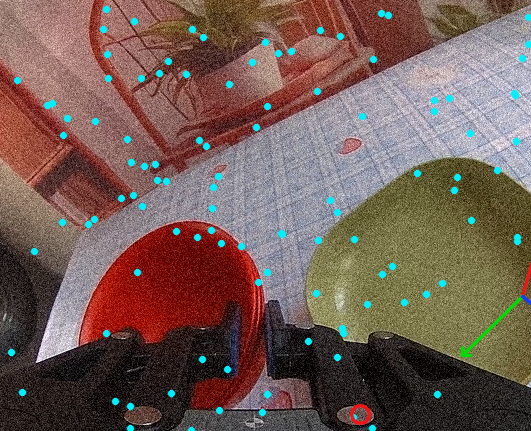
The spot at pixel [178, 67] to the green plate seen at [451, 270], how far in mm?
Approximately 513 mm.
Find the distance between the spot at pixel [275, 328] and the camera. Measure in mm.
It's roughly 106 mm from the lens.
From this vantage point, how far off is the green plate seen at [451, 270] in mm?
I'd say 208 mm.
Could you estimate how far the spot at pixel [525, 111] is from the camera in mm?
Roughly 255 mm.
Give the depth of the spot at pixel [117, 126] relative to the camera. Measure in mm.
Looks like 616 mm.
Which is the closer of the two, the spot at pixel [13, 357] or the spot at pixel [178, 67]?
The spot at pixel [178, 67].
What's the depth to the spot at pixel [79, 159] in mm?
Maybe 648 mm.
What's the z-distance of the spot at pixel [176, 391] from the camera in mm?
The camera is 63 mm from the spot at pixel [176, 391].
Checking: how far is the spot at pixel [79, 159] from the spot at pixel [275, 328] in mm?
It comes to 673 mm.
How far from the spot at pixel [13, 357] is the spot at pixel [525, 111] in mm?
It comes to 1497 mm.
